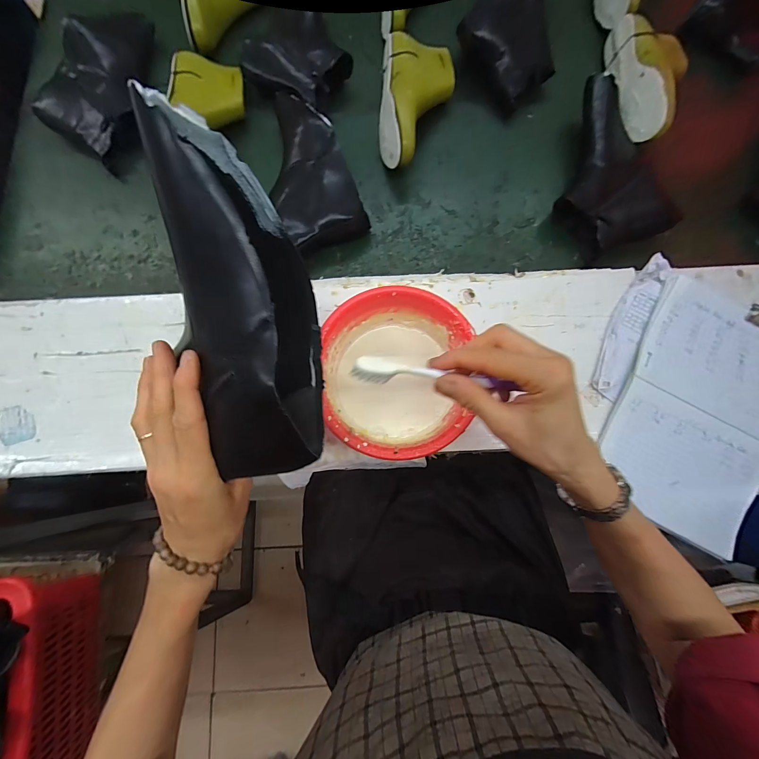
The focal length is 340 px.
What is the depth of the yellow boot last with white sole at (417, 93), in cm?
52.2
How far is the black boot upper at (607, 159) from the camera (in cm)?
51.3
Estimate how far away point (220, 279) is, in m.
0.201
